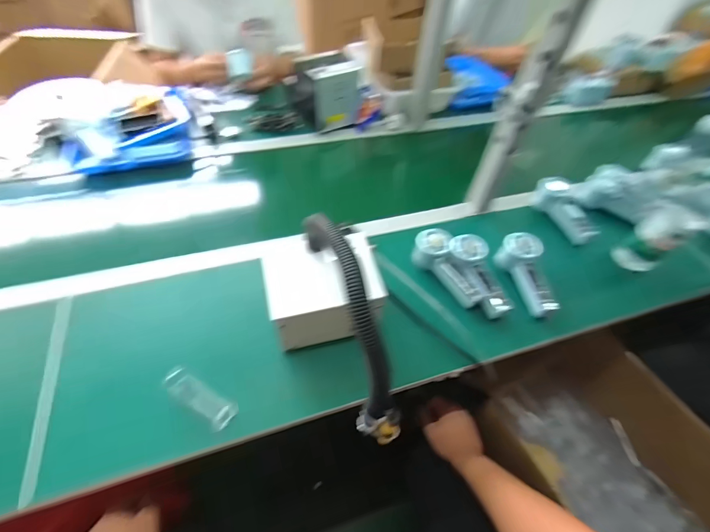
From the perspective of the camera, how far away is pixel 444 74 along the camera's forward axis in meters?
1.04

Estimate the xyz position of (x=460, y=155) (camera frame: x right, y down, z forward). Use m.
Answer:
(0.344, -0.362, 1.126)

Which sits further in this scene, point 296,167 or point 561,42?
point 296,167

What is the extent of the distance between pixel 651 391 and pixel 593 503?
30.1 cm

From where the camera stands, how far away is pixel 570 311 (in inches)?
33.75

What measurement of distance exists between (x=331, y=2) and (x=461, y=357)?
5.241 ft

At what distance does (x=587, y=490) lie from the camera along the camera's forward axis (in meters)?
0.81

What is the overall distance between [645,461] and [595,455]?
0.316 feet

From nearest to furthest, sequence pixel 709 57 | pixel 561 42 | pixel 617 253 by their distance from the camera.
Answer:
pixel 561 42 < pixel 617 253 < pixel 709 57

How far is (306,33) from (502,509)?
182.7 cm

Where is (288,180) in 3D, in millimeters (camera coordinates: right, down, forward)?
(-304, -390, 1566)

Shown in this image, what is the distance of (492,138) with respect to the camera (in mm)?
644

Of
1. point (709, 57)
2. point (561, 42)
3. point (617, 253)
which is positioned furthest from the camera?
point (709, 57)

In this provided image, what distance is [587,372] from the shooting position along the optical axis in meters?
0.83

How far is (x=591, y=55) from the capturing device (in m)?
1.24

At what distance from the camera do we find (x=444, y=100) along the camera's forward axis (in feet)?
3.50

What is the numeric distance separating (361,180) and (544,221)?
58.0cm

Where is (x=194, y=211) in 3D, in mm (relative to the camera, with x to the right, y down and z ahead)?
(-1123, -383, 2401)

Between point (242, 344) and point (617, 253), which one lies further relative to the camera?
point (617, 253)

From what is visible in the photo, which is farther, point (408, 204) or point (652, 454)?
point (408, 204)

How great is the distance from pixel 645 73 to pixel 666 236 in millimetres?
1259

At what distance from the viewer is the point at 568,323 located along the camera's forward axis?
0.90 meters

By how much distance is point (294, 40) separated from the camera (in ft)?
4.26
